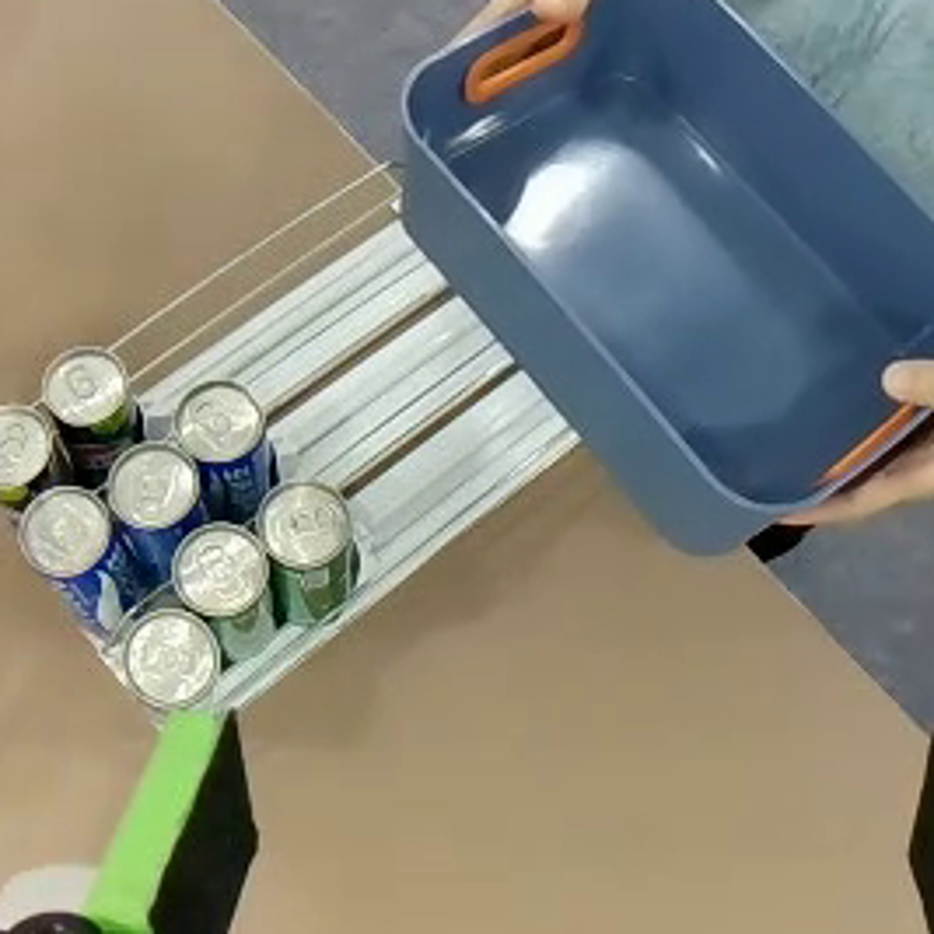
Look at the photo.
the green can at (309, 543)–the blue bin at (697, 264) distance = 265 millimetres.
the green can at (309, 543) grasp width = 48 millimetres.
